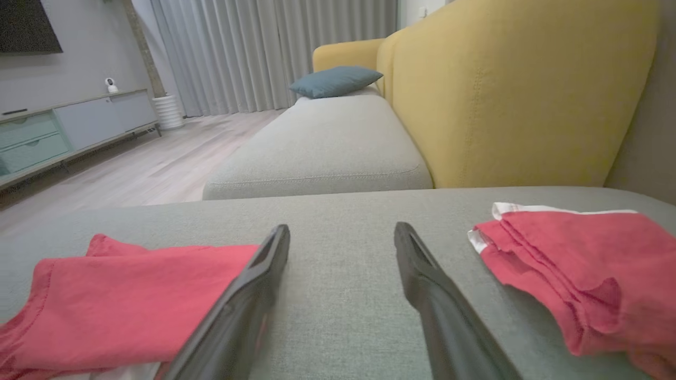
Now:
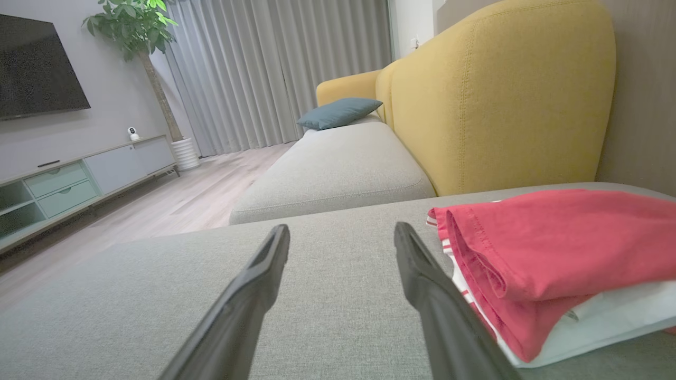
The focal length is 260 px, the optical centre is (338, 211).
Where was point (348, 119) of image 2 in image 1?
[345, 89]
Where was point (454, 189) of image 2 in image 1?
[454, 179]
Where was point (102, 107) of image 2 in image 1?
[75, 53]
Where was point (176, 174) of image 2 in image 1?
[158, 133]
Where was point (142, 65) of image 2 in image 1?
[123, 8]
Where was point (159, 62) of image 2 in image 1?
[142, 6]
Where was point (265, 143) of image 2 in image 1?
[255, 108]
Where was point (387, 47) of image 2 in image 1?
[393, 13]
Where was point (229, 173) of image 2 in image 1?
[214, 137]
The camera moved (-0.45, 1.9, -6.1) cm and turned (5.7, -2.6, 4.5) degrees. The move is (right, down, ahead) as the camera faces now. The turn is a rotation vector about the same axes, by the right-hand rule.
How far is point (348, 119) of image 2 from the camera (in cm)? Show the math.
Match in image 1: (345, 89)
Lens distortion: small
Without the rotation = (345, 89) rotated by (-5.7, 2.6, -4.5) degrees = (348, 118)
Parallax in y = 118 - 119 = -1 px, too small to triangulate
Estimated depth ≈ 167.9 cm
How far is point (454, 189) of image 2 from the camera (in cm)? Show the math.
Match in image 1: (454, 179)
Lens distortion: small
Without the rotation = (454, 179) rotated by (-5.7, 2.6, -4.5) degrees = (465, 195)
Parallax in x = 465 - 454 = 11 px
Pixels from centre = 465 - 338 = 127 px
Depth = (focal length · move right - pixels from centre · move ahead) / parallax = (260 · (-0.45) - 127 · (-6.1)) / 11 = (-117 - (-774.7)) / 11 = 657.7 / 11 = 59.8 cm
